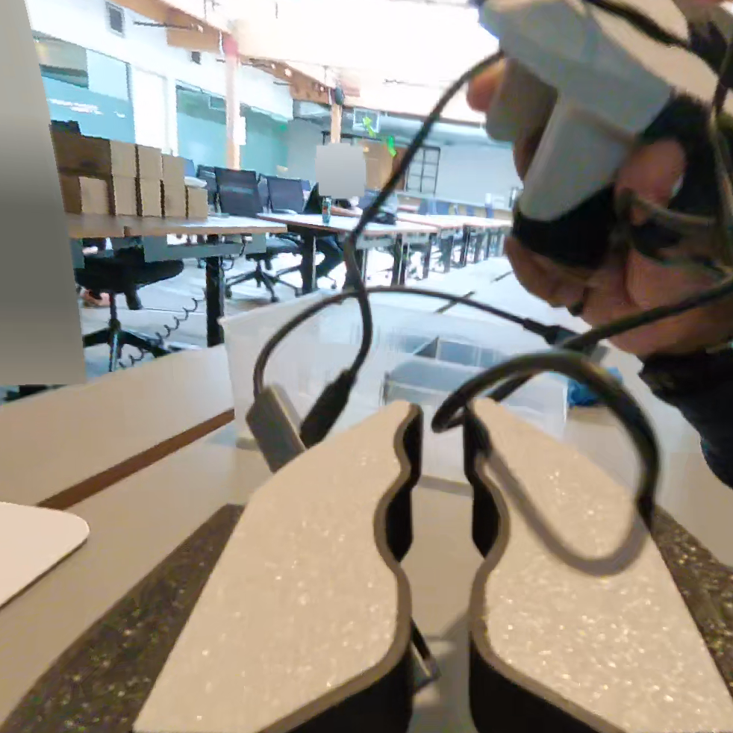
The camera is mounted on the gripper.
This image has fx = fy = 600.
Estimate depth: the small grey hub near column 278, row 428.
That's 24.6 centimetres.
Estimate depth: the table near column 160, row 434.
That's 54.2 centimetres.
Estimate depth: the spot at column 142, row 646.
That's 7.1 centimetres.
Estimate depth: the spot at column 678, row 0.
That's 22.2 centimetres.
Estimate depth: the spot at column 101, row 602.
That's 31.7 centimetres.
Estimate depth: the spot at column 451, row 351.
That's 66.4 centimetres.
